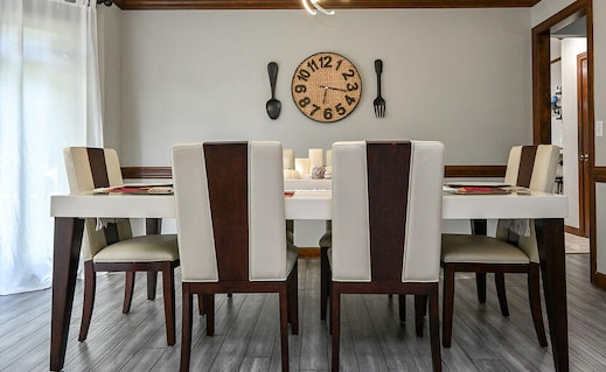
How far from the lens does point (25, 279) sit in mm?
3136

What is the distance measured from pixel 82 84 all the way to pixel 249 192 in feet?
8.44

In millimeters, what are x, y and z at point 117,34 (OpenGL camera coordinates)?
(-1713, 1405, -4021)

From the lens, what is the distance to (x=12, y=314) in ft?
8.64

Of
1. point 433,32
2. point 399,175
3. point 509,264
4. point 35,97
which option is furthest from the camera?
point 433,32

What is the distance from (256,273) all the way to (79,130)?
8.17 feet

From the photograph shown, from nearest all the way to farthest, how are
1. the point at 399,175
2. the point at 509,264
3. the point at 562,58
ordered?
the point at 399,175, the point at 509,264, the point at 562,58

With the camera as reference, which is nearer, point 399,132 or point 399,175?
point 399,175

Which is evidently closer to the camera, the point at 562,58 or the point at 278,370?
the point at 278,370

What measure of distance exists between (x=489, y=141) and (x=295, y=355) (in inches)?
116

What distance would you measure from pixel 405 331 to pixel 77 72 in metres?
3.11

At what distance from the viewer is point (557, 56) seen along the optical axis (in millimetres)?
5516

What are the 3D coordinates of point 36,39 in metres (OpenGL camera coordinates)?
(-1.99, 1.10, -3.27)

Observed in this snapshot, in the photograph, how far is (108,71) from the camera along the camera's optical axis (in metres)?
3.92

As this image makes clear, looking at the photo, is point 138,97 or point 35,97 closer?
point 35,97

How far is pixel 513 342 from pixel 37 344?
229 centimetres

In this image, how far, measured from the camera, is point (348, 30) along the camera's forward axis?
402 cm

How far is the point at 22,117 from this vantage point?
10.4 feet

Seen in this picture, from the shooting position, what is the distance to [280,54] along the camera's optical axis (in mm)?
4045

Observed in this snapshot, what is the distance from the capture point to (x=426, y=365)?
186 centimetres

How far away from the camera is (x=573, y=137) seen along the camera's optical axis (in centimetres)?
515

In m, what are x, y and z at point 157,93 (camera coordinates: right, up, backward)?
(-1.37, 0.87, -4.09)

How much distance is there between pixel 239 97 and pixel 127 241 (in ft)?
7.12
